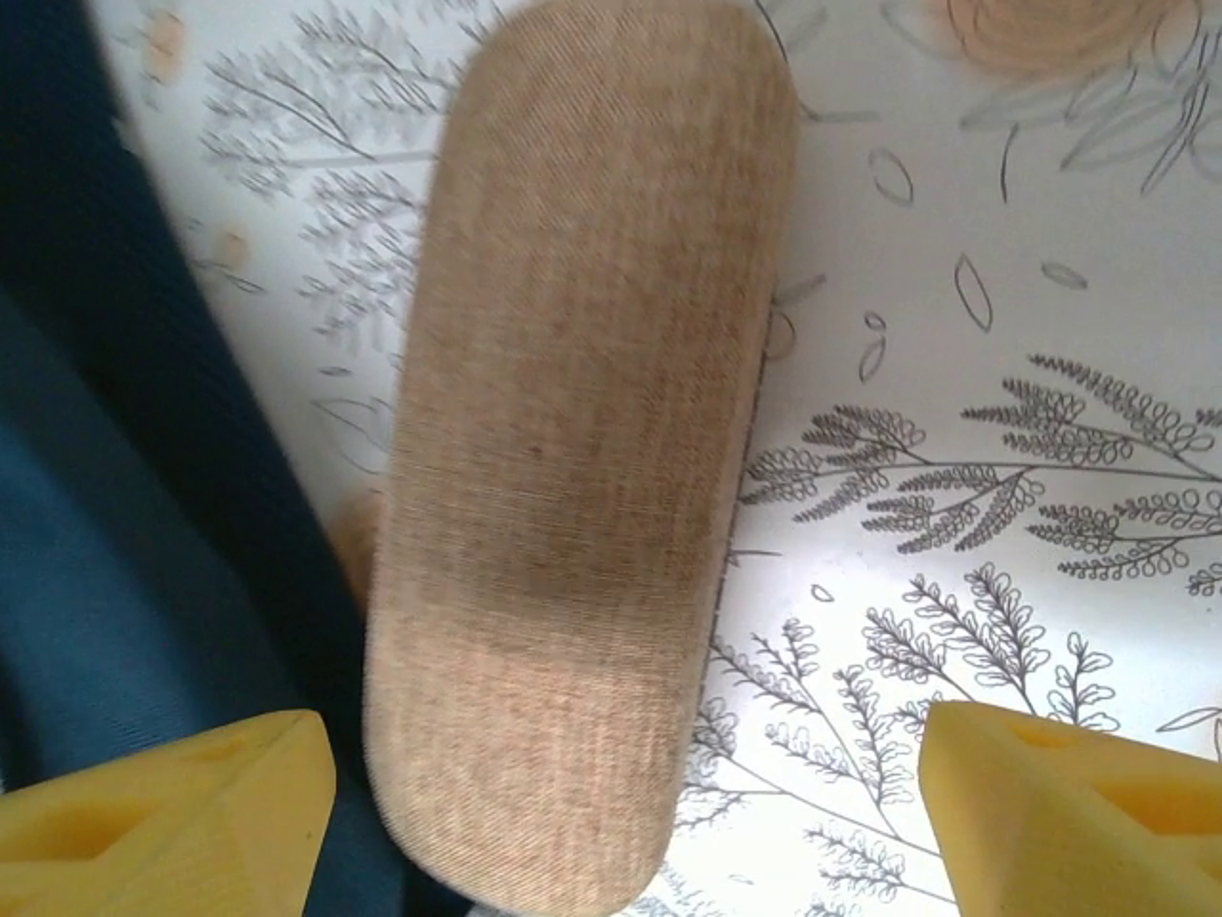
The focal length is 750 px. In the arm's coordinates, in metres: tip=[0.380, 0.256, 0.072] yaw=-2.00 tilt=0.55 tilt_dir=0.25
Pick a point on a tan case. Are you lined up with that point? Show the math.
Tan case: at (592, 442)
Going straight down, the gripper lands at: (686, 677)
Gap right in the picture ≈ -0.012 m
Gap up in the picture ≈ 0.038 m
Picture right, in the arm's axes = (cos(yaw), sin(yaw)) = (cos(-2.00), sin(-2.00)) = (-0.416, -0.909)
Picture up, in the arm's axes = (-sin(yaw), cos(yaw)) = (0.909, -0.416)
Move = gap right × picture right + gap up × picture up = -0.012 × (-0.416, -0.909) + 0.038 × (0.909, -0.416) = (0.040, -0.005) m
Goal = tip + move = (0.380, 0.256) + (0.040, -0.005) = (0.420, 0.251) m
Distance to move = √(0.040² + (-0.005)²) = 0.040 m
Lined up (within 0.02 m)? 0.040 ≥ 0.02, so no
